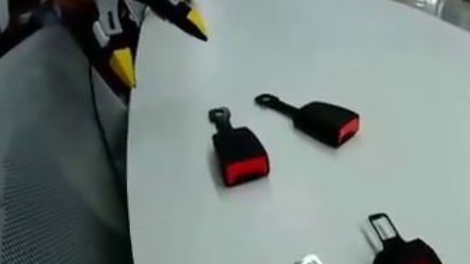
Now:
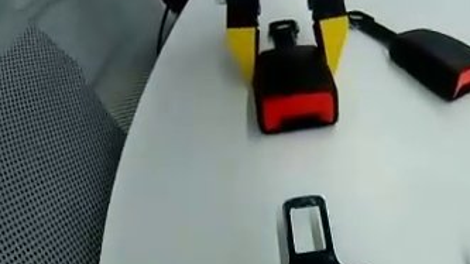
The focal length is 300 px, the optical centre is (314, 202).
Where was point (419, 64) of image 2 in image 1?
[314, 127]
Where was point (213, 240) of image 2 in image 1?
[214, 250]
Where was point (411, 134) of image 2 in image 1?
[315, 173]
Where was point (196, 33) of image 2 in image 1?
[149, 118]
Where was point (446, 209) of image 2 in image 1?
[344, 209]
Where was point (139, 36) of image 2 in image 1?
[104, 123]
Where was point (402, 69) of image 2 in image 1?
[303, 132]
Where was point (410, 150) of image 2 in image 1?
[315, 182]
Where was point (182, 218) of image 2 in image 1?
[190, 243]
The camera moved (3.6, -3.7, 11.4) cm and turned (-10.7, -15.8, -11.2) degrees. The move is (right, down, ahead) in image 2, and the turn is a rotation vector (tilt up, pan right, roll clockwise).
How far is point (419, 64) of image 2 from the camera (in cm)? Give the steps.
Match in image 1: (314, 127)
Lens distortion: too large to triangulate
Depth by eye ≈ 20.8 cm
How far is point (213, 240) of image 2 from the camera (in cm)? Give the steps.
Match in image 1: (214, 250)
Lens distortion: small
With the camera's turn undone = (214, 250) rotated by (10.7, 15.8, 11.2) degrees = (299, 181)
Disparity in x = 299 - 213 = 86 px
Pixels from centre = 299 - 314 = -15 px
Depth = (focal length * move right - pixels from centre * move ahead) / disparity = (300 * 3.6 - (-15) * 11.4) / 86 = (1080 - (-171)) / 86 = 1251 / 86 = 14.5 cm
